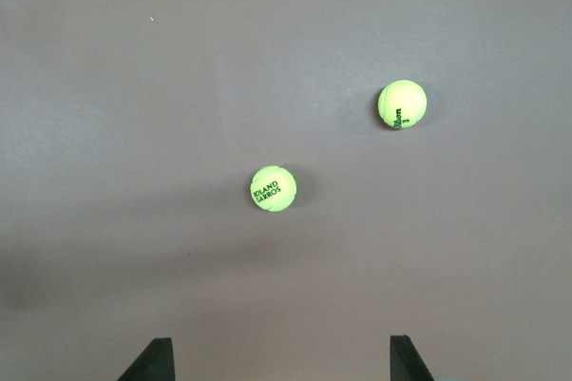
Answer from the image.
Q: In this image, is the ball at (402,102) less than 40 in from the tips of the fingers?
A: yes
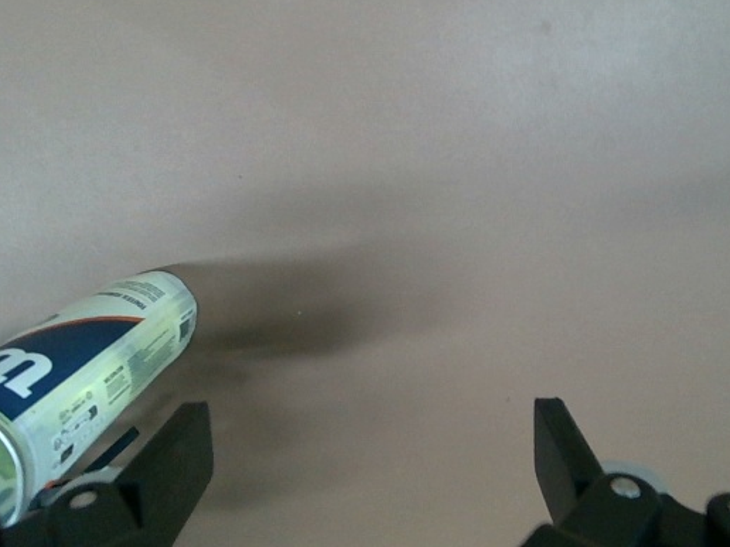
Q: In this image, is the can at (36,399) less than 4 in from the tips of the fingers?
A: no
